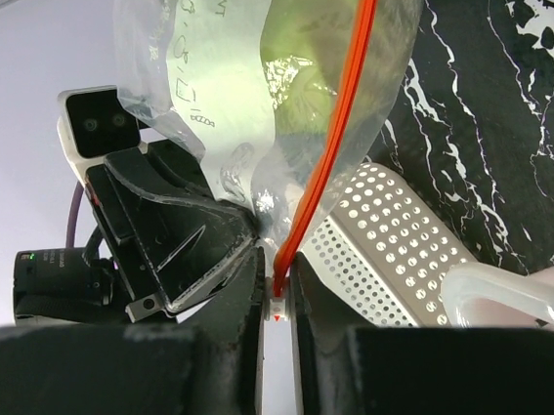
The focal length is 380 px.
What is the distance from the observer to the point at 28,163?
0.593 meters

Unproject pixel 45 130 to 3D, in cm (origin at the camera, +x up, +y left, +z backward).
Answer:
(11.8, 35.5, -58.8)

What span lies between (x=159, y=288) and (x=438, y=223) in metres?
0.232

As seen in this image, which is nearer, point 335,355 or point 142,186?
point 335,355

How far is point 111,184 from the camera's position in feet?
0.737

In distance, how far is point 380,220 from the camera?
31.5 centimetres

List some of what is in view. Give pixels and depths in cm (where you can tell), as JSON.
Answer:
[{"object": "red-orange zip strip", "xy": [344, 125]}, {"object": "fake food", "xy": [300, 56], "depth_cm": 12.8}]

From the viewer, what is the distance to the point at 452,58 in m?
0.221

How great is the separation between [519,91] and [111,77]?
57.5 cm

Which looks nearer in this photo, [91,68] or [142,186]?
[142,186]

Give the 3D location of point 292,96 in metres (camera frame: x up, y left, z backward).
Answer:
(0.039, -0.005, -0.133)

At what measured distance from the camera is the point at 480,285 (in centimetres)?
12.7

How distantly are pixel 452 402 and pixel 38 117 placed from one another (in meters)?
0.683

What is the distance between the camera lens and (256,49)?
131 millimetres

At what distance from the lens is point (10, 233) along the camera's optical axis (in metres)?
0.611

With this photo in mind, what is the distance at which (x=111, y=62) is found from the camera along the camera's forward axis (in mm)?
592

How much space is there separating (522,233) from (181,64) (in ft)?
0.790

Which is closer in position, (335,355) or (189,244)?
(335,355)
